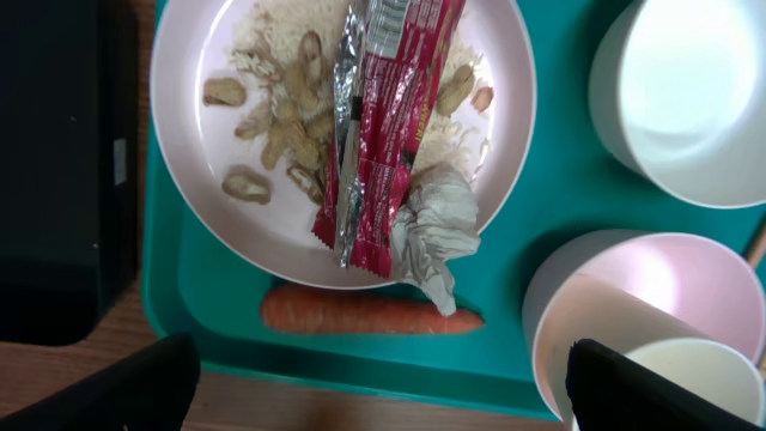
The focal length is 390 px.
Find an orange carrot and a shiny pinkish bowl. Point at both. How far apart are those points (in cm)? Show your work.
Orange carrot: pixel (302, 310), depth ≈ 20.9 cm
Shiny pinkish bowl: pixel (676, 269), depth ≈ 22.1 cm
Difference across the image ≈ 21.3 cm
Depth difference = 22.1 - 20.9 = 1.2 cm
Distance = √(difference across the image² + depth difference²) = √(21.3² + 1.2²) = 21.3 cm
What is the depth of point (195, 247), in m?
0.23
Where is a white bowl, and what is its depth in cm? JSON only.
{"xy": [679, 64], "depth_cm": 20.6}
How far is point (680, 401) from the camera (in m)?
0.06
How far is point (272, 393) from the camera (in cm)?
25.3
